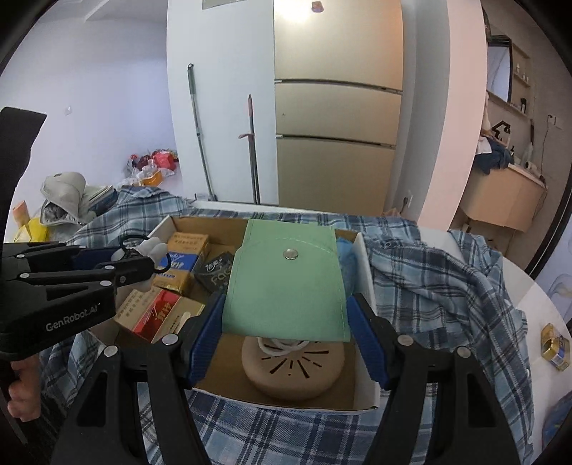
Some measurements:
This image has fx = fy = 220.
Operator: Of the blue plaid shirt located at (x=436, y=272) and the green snap pouch located at (x=286, y=282), which is a longer way from the camera?
Robot: blue plaid shirt
Operator: At what distance from the camera does the beige round disc located at (x=293, y=372) appear (mm)?
Robot: 142
Operator: distance the beige round disc located at (x=293, y=372) and the blue plaid shirt located at (x=436, y=272)
Report lengths in mm.
Robot: 199
Operator: Depth of point (x=157, y=300) from the viewer (mm)?
Robot: 179
Operator: From where the camera stands, is point (x=335, y=78) or point (x=215, y=87) closer?
Robot: point (x=335, y=78)
